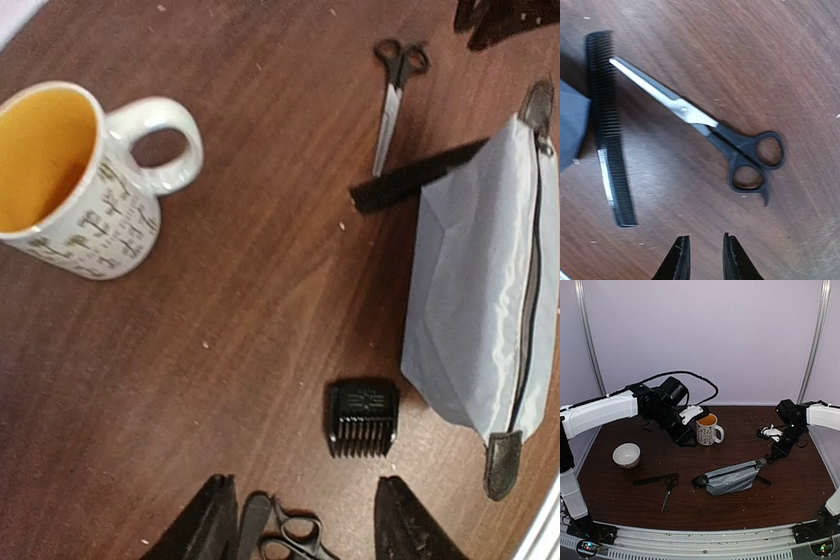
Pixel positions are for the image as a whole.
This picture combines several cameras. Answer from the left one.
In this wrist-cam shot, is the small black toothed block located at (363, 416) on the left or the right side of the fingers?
Right
